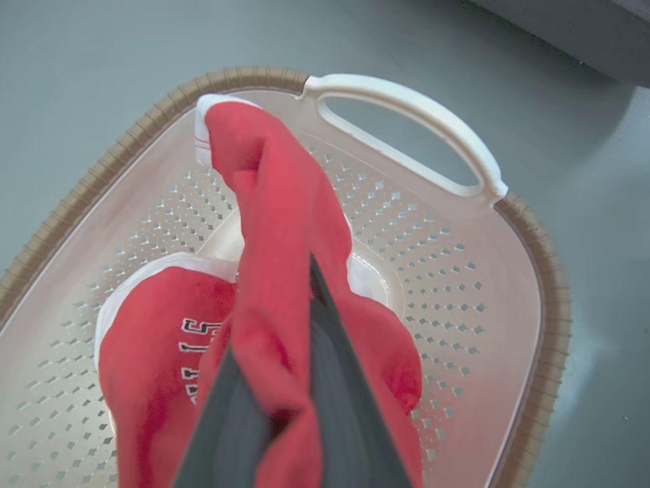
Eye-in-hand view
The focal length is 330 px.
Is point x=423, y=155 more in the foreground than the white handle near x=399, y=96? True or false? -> false
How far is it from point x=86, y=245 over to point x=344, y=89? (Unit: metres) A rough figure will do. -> roughly 0.16 m
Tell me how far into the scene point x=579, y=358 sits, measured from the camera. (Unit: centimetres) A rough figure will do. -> roughly 31 cm
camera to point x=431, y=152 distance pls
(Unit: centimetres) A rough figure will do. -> roughly 34 cm
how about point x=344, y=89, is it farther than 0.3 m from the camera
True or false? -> false
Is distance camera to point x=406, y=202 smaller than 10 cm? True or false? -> false
